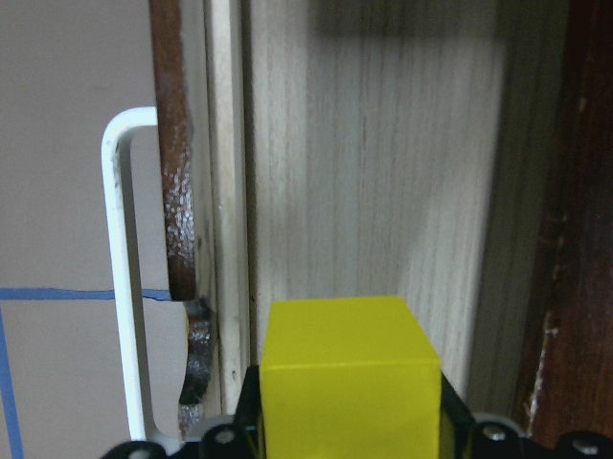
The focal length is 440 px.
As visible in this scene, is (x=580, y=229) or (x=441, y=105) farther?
(x=441, y=105)

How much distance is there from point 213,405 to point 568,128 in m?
0.159

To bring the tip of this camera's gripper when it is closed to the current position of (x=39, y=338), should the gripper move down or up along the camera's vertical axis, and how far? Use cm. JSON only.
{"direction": "down", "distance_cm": 2.9}

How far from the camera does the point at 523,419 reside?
152 millimetres

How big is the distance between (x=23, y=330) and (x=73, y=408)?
79mm

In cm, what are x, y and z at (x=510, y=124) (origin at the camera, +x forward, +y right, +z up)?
(21.1, 9.5, 5.1)

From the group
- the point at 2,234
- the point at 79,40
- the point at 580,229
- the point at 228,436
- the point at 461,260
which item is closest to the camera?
the point at 228,436

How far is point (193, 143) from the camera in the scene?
143mm

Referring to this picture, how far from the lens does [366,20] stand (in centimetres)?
19.8

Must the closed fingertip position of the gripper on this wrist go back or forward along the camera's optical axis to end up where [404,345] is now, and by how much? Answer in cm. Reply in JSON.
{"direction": "back", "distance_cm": 3.1}

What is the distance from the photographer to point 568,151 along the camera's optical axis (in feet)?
0.431

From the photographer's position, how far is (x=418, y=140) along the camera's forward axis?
0.211 metres

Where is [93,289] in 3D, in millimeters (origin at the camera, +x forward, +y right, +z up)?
(349, -170, -46)

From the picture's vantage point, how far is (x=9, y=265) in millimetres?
340

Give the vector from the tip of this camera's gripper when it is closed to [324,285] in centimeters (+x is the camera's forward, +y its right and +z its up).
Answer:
(6.6, -0.5, 3.0)

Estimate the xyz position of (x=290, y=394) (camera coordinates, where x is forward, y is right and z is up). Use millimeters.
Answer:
(122, -5, -45)

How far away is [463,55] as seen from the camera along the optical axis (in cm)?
20.3

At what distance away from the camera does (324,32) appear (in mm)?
198

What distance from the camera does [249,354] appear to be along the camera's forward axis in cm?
22.3

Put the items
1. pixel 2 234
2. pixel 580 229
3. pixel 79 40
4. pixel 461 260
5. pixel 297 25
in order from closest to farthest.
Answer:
1. pixel 580 229
2. pixel 297 25
3. pixel 461 260
4. pixel 79 40
5. pixel 2 234

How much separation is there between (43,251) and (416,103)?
295 mm

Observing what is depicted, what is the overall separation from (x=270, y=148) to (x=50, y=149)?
0.205m

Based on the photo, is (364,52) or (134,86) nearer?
(364,52)

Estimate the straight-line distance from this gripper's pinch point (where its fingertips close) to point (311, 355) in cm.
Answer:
4.2

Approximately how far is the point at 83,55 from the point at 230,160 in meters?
0.209

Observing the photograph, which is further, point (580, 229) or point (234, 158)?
point (234, 158)
